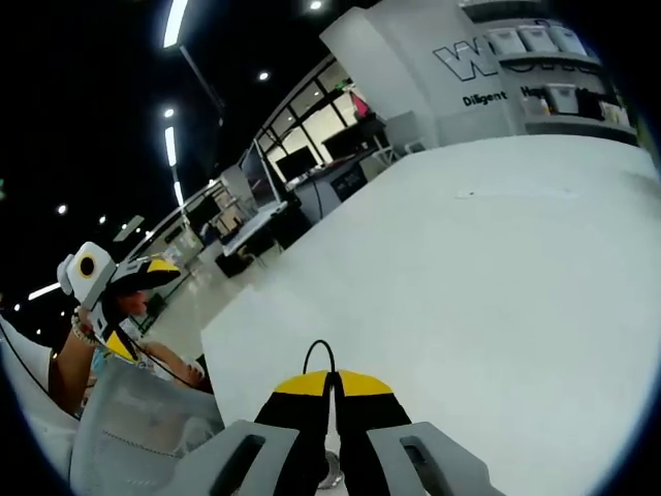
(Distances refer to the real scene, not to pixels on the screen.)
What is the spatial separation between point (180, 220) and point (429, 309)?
5.391 metres

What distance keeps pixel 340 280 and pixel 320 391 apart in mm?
293

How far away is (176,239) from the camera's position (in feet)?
13.281

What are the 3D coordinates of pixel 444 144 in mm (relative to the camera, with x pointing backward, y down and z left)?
(-917, -619, -584)

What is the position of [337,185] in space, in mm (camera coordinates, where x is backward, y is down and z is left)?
(-2027, -742, -38)

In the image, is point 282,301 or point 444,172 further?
point 444,172

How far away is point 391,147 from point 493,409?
7.882ft

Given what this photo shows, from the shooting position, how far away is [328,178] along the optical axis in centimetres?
197.0

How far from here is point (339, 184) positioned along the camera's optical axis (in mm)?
2033

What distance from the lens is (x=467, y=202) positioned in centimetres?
36.1

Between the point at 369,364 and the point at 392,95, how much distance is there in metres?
2.260

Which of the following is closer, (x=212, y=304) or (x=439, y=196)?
(x=439, y=196)

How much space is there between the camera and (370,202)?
63.4 centimetres

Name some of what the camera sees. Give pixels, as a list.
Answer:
- pinched thin black rubber ring (321,342)

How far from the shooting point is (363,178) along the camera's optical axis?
2.120m

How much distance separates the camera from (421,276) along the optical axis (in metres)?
0.276

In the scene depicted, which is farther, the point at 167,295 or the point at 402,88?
the point at 167,295

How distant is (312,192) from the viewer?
2.015m
